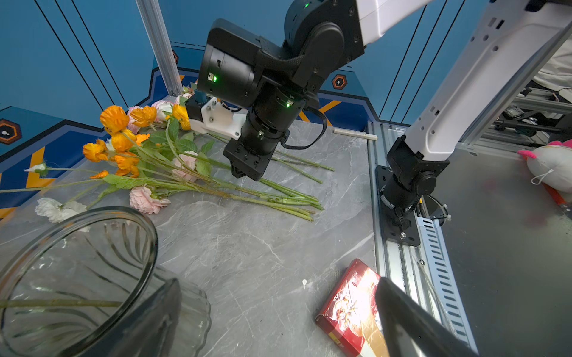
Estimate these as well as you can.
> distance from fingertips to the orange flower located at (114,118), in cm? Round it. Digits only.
39
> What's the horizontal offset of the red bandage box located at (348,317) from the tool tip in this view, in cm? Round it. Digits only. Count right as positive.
10
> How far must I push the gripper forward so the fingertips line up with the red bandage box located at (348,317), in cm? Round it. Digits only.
10
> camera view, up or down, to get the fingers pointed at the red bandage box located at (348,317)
down
